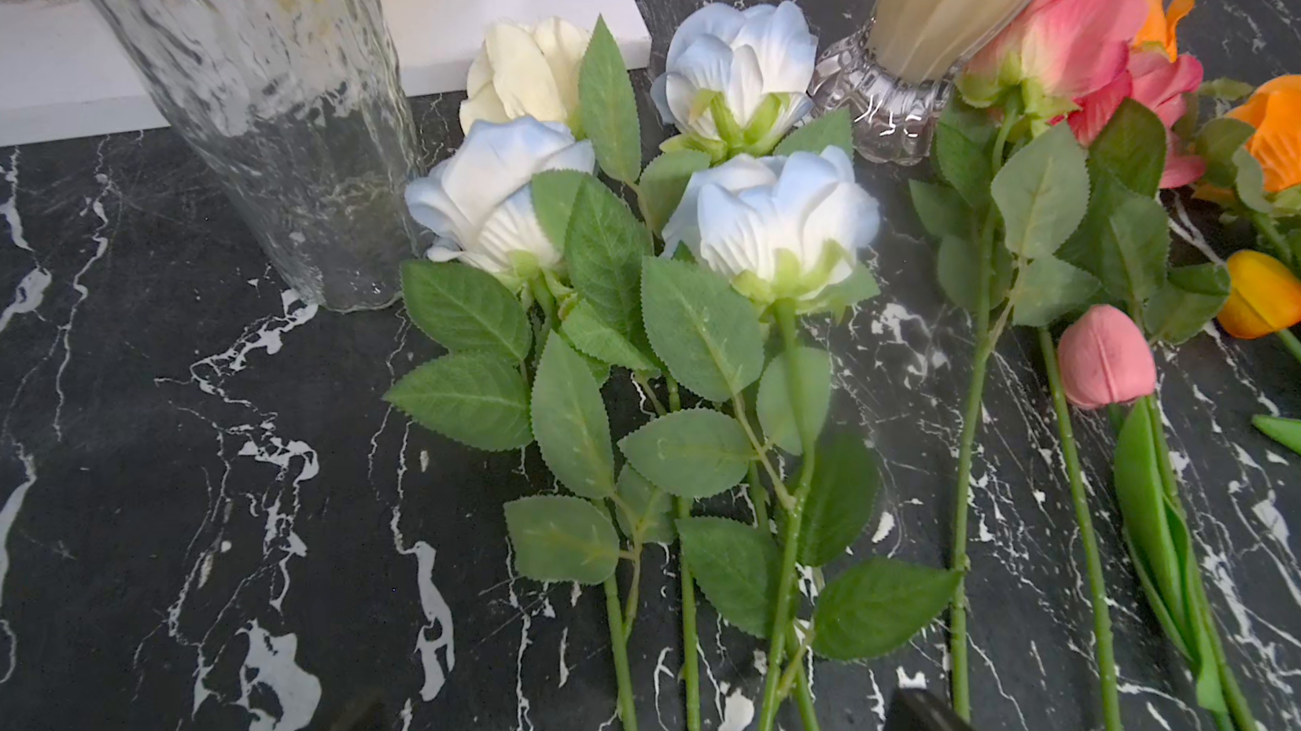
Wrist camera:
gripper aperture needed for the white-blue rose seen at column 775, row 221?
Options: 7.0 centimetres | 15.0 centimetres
7.0 centimetres
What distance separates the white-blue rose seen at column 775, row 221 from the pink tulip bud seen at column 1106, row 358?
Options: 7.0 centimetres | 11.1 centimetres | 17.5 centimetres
17.5 centimetres
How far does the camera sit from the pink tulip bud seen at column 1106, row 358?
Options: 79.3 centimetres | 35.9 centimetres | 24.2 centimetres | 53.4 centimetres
24.2 centimetres
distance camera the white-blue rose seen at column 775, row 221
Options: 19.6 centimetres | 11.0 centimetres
19.6 centimetres
